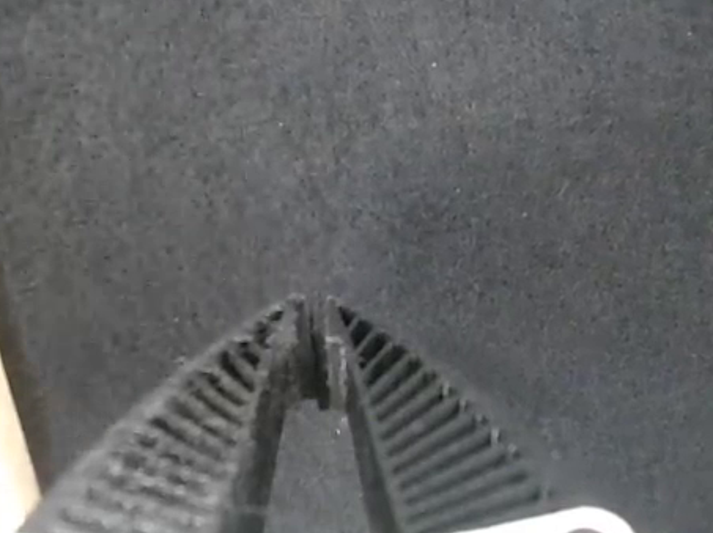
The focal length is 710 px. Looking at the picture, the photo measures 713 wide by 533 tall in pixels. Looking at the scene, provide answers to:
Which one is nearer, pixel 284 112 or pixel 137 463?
pixel 137 463

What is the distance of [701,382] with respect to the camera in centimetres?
14.8

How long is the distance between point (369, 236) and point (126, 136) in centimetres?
5.5

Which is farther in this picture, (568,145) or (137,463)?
(568,145)

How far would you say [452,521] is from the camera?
0.085 meters

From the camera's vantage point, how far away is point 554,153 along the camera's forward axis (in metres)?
0.147

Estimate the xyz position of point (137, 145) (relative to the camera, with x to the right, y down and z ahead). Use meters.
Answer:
(-0.046, -0.026, 0.150)

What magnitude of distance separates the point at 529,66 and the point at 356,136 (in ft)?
0.127

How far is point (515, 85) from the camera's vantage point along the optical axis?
14.6cm

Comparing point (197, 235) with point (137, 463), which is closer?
point (137, 463)

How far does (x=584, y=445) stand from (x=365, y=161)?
0.074m

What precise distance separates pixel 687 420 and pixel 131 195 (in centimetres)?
12.4

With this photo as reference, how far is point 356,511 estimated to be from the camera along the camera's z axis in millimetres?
153

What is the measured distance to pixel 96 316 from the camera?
0.501ft

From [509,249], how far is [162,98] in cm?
7.9

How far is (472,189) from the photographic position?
148mm

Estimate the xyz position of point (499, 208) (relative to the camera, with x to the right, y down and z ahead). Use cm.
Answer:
(3.0, -1.2, 14.8)

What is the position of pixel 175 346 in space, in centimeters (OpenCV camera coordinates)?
(-3.8, 1.7, 15.2)

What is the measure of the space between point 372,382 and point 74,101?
0.091 metres

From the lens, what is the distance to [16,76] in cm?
15.0

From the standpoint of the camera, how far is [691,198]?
0.146m
